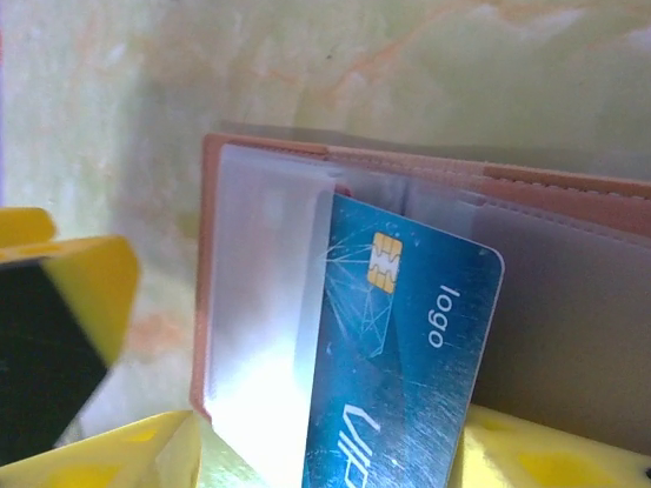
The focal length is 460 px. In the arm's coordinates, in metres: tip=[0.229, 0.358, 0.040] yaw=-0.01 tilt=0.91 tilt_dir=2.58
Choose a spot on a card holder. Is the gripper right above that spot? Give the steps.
Card holder: at (589, 201)
Spot straight below the gripper: (364, 410)
Offset right in the image: about 0.043 m
Offset up in the image: about 0.043 m
Image right, in the arm's axes = (cos(yaw), sin(yaw)) = (cos(-0.01), sin(-0.01)) = (1.000, -0.010)
Image up, in the arm's axes = (-sin(yaw), cos(yaw)) = (0.010, 1.000)
Move = offset right * image right + offset up * image up = 0.043 * (1.000, -0.010) + 0.043 * (0.010, 1.000) = (0.043, 0.043) m
Target = tip + move = (0.229, 0.358) + (0.043, 0.043) = (0.272, 0.401) m
Distance to move = sqrt(0.043^2 + 0.043^2) = 0.061 m
Lined up (within 0.02 m)? 0.061 >= 0.02, so no
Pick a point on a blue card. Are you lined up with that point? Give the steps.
Blue card: at (387, 366)
Spot straight below the gripper: (364, 410)
Offset right in the image: about 0.008 m
Offset up in the image: about 0.012 m
Image right, in the arm's axes = (cos(yaw), sin(yaw)) = (cos(-0.01), sin(-0.01)) = (1.000, -0.010)
Image up, in the arm's axes = (-sin(yaw), cos(yaw)) = (0.010, 1.000)
Move = offset right * image right + offset up * image up = 0.008 * (1.000, -0.010) + 0.012 * (0.010, 1.000) = (0.008, 0.012) m
Target = tip + move = (0.229, 0.358) + (0.008, 0.012) = (0.237, 0.370) m
Distance to move = sqrt(0.008^2 + 0.012^2) = 0.014 m
Lined up (within 0.02 m)? 0.014 < 0.02, so yes
